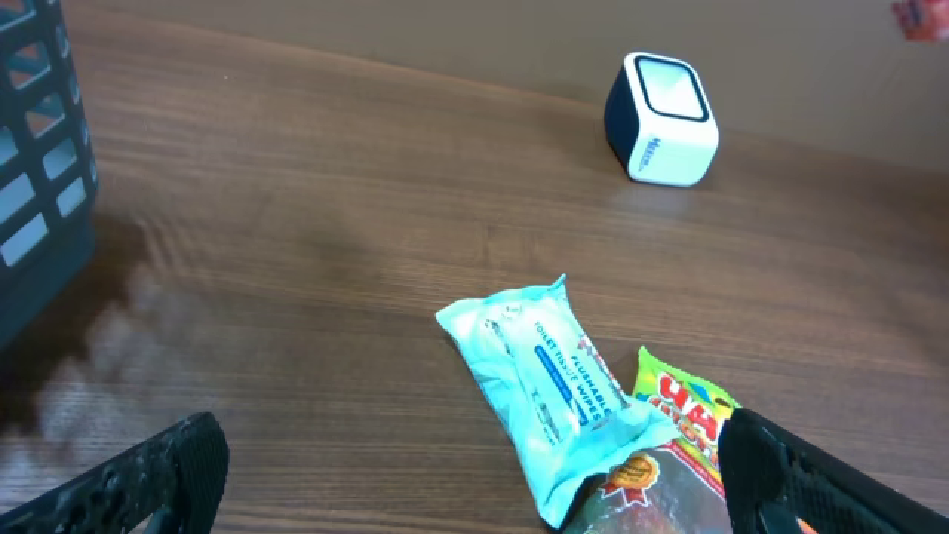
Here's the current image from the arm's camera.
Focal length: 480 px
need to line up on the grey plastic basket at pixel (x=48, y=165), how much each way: 194 mm to the left, then 19 mm up.
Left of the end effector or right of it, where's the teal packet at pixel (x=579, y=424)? Right.
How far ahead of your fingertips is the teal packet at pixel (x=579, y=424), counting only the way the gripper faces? 95 mm.
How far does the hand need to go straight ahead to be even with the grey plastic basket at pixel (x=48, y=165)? 143 mm.
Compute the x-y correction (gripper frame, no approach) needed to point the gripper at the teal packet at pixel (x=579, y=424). 48 mm to the right, then 89 mm down.
